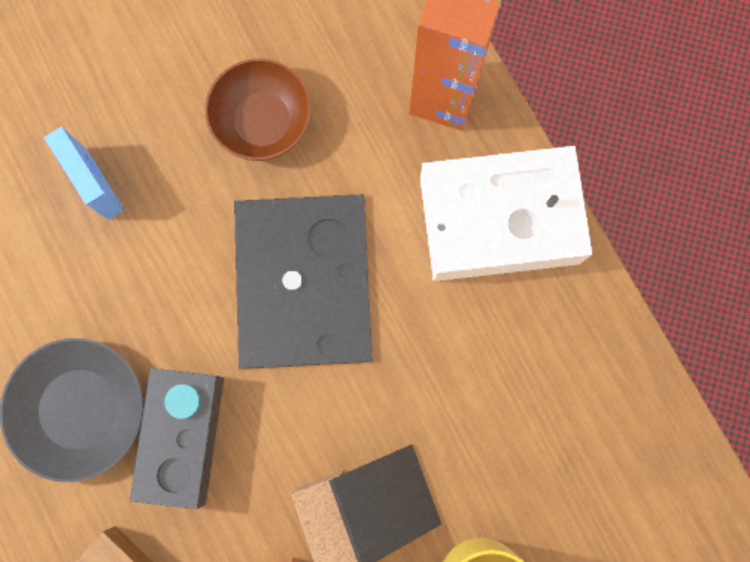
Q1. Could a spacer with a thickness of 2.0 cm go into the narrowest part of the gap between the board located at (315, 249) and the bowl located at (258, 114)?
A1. Yes

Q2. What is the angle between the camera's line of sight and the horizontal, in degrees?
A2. 81

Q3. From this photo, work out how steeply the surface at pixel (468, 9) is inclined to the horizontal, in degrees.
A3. 0

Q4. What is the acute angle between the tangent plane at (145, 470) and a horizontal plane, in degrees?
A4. 0

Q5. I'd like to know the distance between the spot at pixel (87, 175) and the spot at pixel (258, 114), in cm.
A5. 20.5

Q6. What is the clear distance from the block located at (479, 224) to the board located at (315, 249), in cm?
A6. 6.7

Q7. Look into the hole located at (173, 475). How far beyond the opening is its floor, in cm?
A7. 0.7

